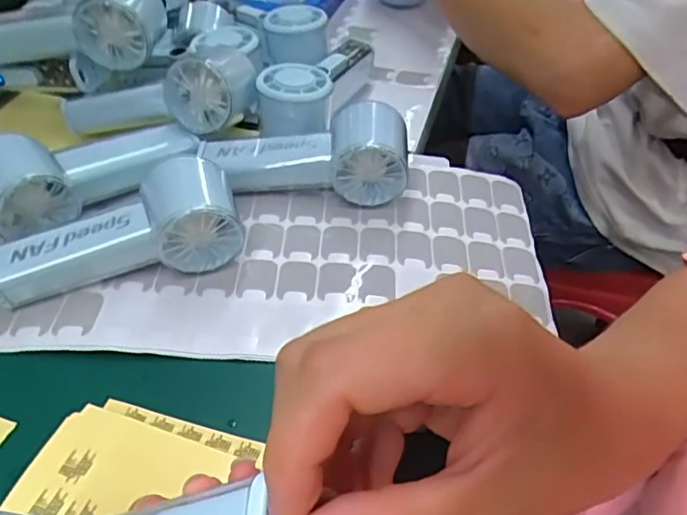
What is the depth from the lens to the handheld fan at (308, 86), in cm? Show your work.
Edge pixels: (257, 108), (372, 68)
Actual size across the line of sight: about 10.6 cm
Size in the image = sqrt((372 - 257)^2 + (108 - 68)^2) = 122 px
Focal length: about 590 px
Distance = focal length * actual size / size in the image = 590 * 10.6 / 122 = 51.3 cm
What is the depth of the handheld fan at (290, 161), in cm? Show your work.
Edge pixels: (231, 191), (408, 143)
Actual size across the line of sight: about 13.5 cm
Size in the image = sqrt((408 - 231)^2 + (191 - 143)^2) = 183 px
Distance = focal length * actual size / size in the image = 590 * 13.5 / 183 = 43.5 cm
